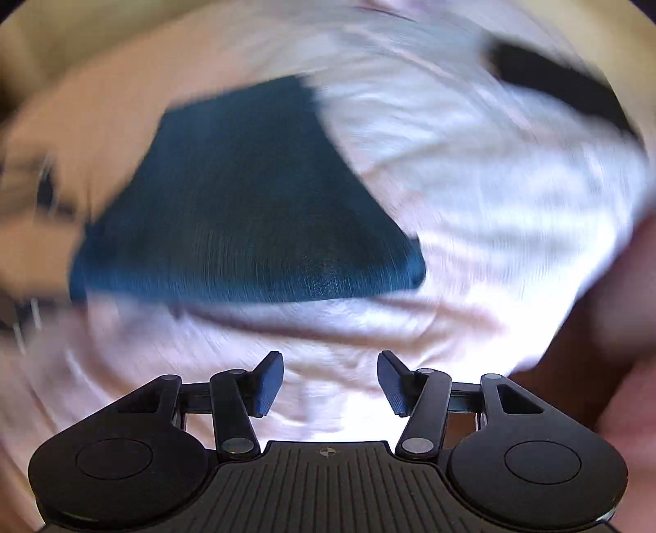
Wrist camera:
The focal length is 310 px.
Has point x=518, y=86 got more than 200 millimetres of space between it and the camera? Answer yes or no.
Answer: Yes
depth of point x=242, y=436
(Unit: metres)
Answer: 0.061 metres
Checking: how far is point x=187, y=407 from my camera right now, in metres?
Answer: 0.077 metres
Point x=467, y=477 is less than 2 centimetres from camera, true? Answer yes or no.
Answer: No
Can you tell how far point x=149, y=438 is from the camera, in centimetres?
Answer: 5.3 centimetres
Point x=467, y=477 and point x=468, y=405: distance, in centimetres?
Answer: 3.7 centimetres
